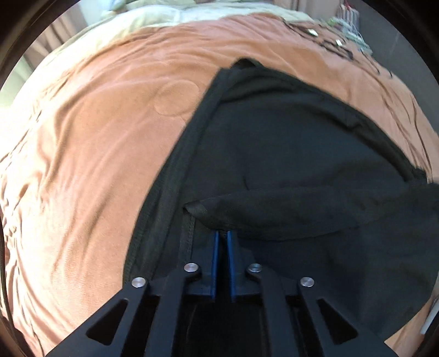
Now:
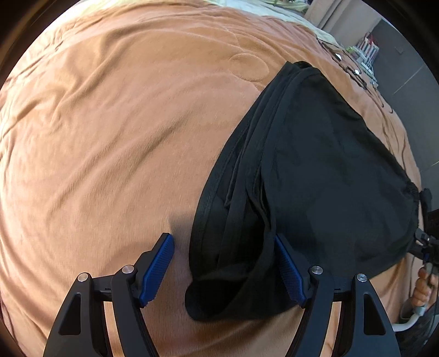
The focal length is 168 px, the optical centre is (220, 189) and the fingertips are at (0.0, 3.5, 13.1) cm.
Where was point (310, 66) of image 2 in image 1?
[253, 61]
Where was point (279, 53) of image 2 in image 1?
[213, 63]
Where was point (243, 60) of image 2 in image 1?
[168, 92]
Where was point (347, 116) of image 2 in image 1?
[310, 108]
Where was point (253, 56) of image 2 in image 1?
[179, 82]
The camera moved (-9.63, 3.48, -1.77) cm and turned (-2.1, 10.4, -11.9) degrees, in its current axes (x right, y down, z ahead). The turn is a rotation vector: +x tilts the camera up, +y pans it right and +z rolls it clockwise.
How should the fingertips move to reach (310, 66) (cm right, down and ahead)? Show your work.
Same point in image 1: (253, 61)
Lens distortion: too large to triangulate
Depth ≈ 18.0 cm
Right of the camera ≈ 14.0 cm
Down from the camera ≈ -19.0 cm
Offset = (right, down, depth) − fingertips = (14.0, -19.0, 18.0) − (0.0, 3.5, 13.1) = (14.0, -22.5, 4.9) cm
Between the fingers? no
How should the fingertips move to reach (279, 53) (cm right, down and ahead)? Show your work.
Same point in image 1: (213, 63)
Lens distortion: too large to triangulate
Depth ≈ 18.7 cm
Right of the camera ≈ 9.2 cm
Down from the camera ≈ -21.1 cm
Offset = (right, down, depth) − fingertips = (9.2, -21.1, 18.7) − (0.0, 3.5, 13.1) = (9.2, -24.6, 5.6) cm
Between the fingers? no
